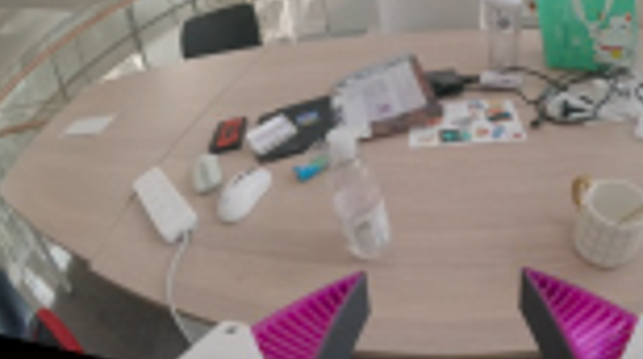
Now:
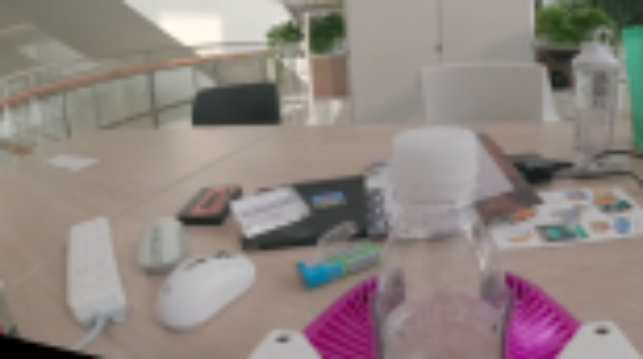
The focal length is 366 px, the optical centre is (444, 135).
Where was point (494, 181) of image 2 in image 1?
[414, 98]
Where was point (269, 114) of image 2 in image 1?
[250, 37]
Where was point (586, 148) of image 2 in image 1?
[497, 63]
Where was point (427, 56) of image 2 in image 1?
out of view
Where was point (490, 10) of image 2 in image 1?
out of view
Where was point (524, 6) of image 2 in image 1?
out of view
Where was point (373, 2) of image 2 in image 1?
out of view
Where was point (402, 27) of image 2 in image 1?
out of view
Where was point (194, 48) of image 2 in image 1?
out of view
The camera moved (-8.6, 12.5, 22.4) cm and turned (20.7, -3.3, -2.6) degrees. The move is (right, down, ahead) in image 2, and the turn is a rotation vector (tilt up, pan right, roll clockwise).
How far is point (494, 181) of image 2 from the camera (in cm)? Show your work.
In image 1: (414, 98)
Lens distortion: small
Without the rotation = (414, 98) rotated by (-20.7, 3.3, 2.6) degrees = (433, 232)
Shift in x = 433 - 494 = -61 px
Pixels from centre = 433 - 444 = -11 px
Depth = (focal length · move right - pixels from centre · move ahead) / shift = (366 · (-8.6) - (-11) · 22.4) / (-61) = (-3147.6 - (-246.4)) / (-61) = -2901.2 / (-61) = 47.6 cm
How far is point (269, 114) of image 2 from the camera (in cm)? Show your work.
In image 1: (250, 37)
Lens distortion: too large to triangulate
Depth ≈ 139.5 cm
